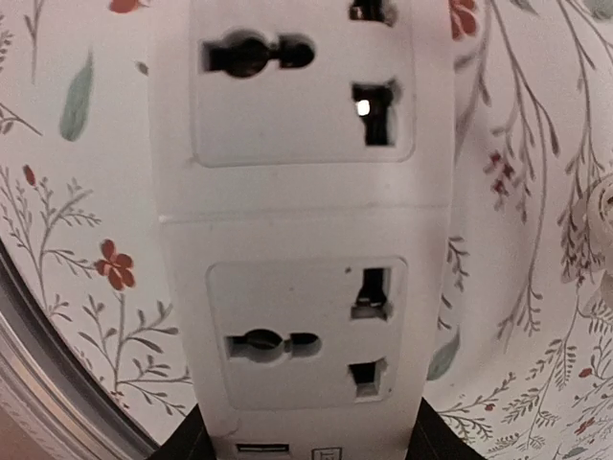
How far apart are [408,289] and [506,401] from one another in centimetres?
11.8

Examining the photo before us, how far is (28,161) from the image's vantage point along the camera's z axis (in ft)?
0.285

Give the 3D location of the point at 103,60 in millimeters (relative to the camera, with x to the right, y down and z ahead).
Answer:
(-60, -49, 75)

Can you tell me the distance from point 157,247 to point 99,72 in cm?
5.8

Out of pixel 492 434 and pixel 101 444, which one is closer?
pixel 492 434

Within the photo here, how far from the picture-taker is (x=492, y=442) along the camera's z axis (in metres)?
0.137

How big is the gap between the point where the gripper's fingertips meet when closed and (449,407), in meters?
0.074

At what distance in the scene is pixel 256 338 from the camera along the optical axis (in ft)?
0.214

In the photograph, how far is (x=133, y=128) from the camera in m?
0.083

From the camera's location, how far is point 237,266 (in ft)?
0.200

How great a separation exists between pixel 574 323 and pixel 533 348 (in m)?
0.022

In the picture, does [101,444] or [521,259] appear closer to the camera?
[521,259]

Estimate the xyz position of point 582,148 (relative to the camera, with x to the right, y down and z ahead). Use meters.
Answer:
(0.089, -0.026, 0.078)

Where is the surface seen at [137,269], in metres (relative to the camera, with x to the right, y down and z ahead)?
(-0.058, 0.014, 0.100)

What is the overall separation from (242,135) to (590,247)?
0.408 ft

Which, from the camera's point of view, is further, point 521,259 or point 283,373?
point 521,259

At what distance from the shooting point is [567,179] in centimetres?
8.2

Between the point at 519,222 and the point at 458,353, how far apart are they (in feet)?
0.177

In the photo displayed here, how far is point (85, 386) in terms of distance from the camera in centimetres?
14.0

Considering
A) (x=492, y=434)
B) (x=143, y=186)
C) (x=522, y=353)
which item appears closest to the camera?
(x=143, y=186)

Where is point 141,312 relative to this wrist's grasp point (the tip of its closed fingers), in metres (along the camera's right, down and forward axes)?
(-0.063, -0.021, 0.015)

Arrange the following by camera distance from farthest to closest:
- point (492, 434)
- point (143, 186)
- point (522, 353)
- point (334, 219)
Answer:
point (492, 434), point (522, 353), point (143, 186), point (334, 219)

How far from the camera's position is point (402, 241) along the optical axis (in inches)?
2.39

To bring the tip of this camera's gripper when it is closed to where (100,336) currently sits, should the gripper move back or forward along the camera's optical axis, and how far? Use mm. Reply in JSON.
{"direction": "forward", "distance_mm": 22}

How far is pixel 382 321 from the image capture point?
0.065 m

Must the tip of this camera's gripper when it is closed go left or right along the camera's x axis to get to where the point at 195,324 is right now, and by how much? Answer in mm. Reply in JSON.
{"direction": "left", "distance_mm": 25}

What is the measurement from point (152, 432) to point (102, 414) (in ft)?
0.140
